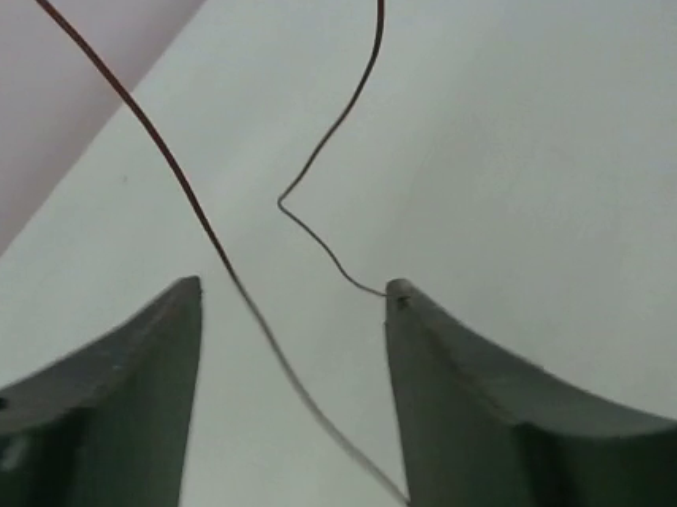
[INFO] pixel x=622, y=325 camera range: 398 millimeters.
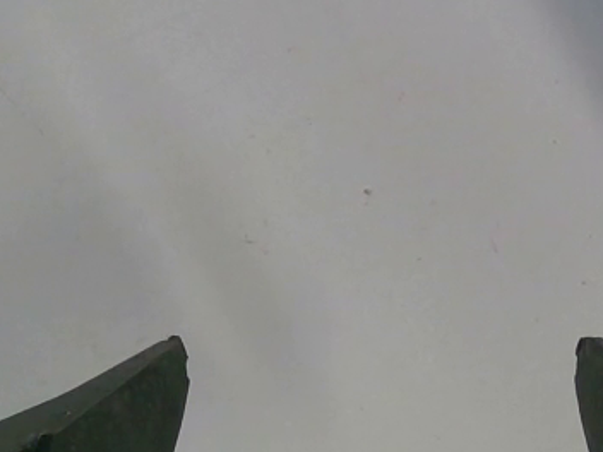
[INFO] pixel x=83, y=264 camera range: 330 millimeters.
